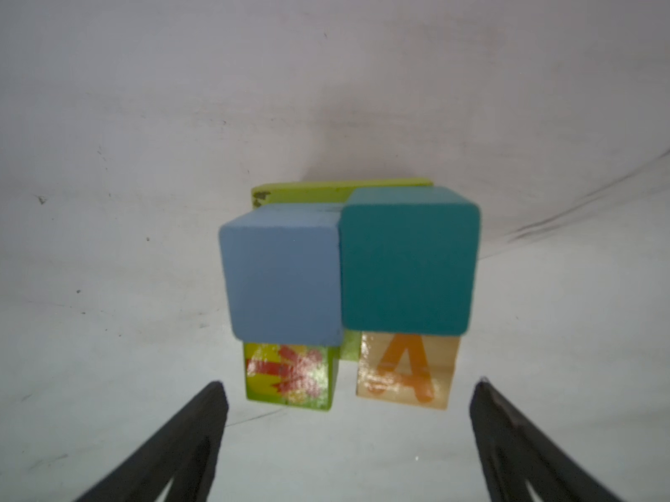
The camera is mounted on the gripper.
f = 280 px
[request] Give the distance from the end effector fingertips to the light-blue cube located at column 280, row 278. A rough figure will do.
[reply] 5 cm
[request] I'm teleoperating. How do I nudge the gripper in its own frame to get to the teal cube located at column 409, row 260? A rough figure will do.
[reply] Right 1 cm, up 6 cm, back 1 cm
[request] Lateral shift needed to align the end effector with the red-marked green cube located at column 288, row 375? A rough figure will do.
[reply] Left 2 cm
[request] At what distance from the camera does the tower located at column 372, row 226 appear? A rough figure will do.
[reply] 6 cm
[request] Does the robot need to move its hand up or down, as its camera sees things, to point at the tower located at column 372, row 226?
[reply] Up
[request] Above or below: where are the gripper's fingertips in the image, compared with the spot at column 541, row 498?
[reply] Above
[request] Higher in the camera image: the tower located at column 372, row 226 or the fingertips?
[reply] The tower located at column 372, row 226
